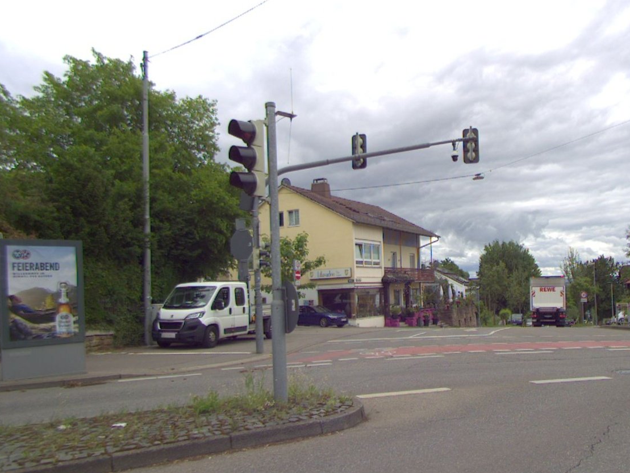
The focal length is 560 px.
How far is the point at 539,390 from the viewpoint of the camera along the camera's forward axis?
7.59 m

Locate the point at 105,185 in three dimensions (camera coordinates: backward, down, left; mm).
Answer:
(-19221, -1533, 6690)

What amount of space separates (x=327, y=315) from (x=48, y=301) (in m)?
25.3

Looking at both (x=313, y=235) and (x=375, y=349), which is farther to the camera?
(x=313, y=235)

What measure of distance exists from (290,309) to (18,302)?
6966mm

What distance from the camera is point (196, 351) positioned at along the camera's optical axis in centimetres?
1595

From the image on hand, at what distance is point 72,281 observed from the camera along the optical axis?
11.7m

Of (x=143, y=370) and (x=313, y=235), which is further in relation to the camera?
(x=313, y=235)

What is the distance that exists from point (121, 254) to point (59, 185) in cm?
305

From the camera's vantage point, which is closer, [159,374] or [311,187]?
[159,374]

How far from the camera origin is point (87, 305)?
722 inches

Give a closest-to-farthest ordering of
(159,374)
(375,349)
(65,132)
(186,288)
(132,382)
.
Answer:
(132,382) → (159,374) → (375,349) → (186,288) → (65,132)

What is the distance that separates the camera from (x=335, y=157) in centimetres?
1637

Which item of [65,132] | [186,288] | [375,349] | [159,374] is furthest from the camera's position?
[65,132]

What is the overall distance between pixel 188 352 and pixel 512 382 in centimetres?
969

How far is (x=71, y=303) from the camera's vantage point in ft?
38.3

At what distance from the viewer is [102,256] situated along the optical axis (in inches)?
747

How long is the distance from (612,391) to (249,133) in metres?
5.88

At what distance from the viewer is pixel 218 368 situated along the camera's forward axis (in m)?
11.6

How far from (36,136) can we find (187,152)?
5.87 m

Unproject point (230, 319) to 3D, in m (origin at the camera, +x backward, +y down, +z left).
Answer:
(-20.11, 2.82, 2.92)

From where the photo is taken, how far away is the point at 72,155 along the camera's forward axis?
2276 cm

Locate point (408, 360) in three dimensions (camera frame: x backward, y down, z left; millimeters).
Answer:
(-11609, 2520, -2000)
